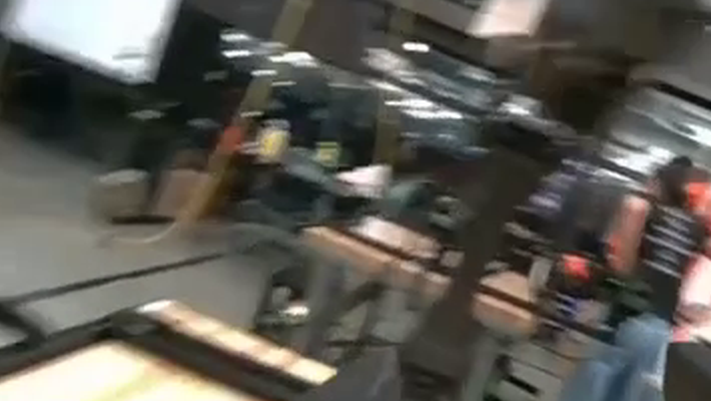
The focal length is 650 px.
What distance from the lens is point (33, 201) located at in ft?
14.18

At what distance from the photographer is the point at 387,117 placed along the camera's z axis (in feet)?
15.18

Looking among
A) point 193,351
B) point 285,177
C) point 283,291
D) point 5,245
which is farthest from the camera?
point 285,177

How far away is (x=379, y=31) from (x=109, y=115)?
2160 mm

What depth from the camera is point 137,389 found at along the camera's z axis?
0.70 m

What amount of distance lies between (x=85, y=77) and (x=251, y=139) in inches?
60.40

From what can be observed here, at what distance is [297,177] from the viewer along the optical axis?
449.2 cm

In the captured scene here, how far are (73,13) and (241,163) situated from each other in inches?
64.30

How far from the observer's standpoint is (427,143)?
4.57 meters

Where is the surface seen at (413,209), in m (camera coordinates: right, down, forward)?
(0.222, 0.035, 2.426)

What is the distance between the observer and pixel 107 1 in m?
5.06

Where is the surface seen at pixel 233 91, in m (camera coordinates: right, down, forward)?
(-0.802, -0.732, 4.726)

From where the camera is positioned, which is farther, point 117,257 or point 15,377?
point 117,257

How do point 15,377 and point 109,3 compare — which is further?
point 109,3

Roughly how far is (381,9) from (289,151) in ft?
3.88

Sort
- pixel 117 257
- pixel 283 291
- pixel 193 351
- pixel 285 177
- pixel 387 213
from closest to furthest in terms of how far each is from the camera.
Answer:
pixel 193 351
pixel 387 213
pixel 283 291
pixel 117 257
pixel 285 177

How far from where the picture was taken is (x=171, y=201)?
485.9 centimetres

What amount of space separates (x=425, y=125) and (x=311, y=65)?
89.1 centimetres

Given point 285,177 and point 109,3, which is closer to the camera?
point 285,177

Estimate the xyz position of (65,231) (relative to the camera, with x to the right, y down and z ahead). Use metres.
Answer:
(-1.606, 0.190, 3.984)

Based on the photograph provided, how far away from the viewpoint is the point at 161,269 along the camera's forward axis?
12.791 feet

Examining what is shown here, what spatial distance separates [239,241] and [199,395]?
14.016 feet

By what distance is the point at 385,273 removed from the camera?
2.02 m
